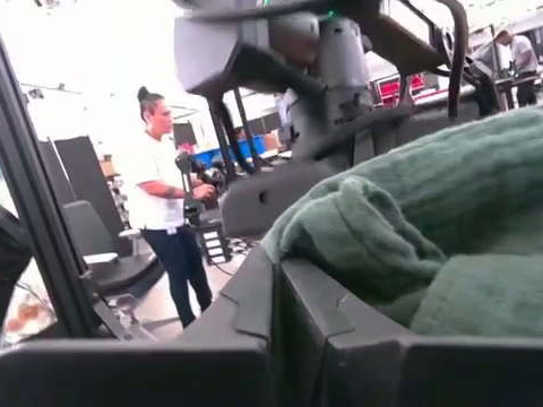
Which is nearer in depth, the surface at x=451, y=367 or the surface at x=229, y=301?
the surface at x=451, y=367
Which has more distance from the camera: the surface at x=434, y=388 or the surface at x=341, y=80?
the surface at x=341, y=80
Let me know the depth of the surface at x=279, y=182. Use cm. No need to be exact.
approximately 17cm
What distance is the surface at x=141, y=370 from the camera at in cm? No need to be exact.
approximately 3cm
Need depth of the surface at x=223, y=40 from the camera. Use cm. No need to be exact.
approximately 18cm
